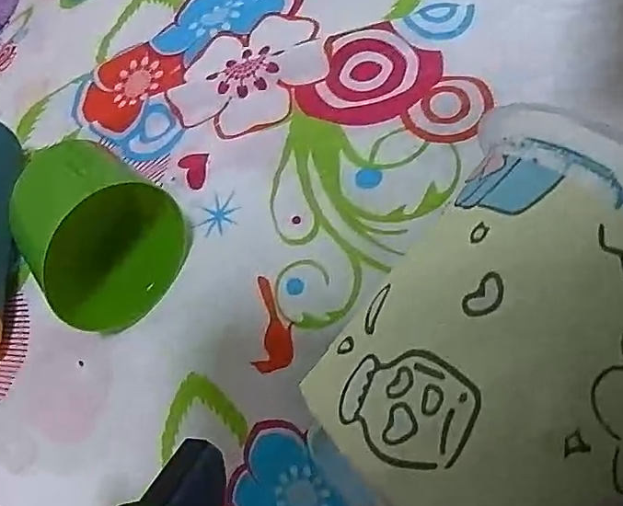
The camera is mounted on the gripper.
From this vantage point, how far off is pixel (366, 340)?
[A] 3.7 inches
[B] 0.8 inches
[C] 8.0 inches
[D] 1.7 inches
[A]
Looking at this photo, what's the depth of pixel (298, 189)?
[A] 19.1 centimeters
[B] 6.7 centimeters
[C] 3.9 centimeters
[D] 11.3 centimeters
[A]
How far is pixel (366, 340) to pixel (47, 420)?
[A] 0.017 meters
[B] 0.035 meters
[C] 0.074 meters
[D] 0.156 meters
[D]
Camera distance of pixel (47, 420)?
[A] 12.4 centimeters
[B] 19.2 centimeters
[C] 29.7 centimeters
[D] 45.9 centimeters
[B]
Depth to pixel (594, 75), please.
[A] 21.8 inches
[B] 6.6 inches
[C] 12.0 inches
[B]
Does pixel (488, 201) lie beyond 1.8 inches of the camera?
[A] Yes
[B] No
[A]
